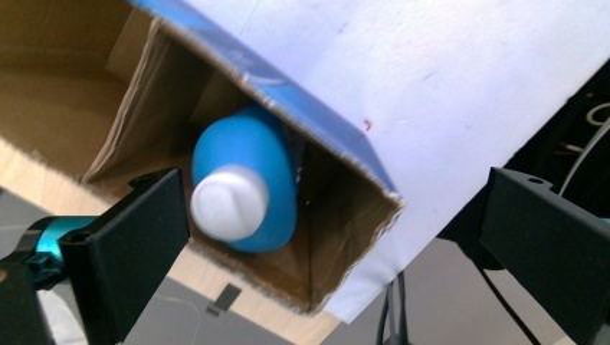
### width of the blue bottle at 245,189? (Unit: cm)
Around 5.4 centimeters across.

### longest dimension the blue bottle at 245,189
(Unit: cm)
Roughly 8.1 centimeters.

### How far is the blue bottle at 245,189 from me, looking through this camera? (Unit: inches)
5.2 inches from the camera.

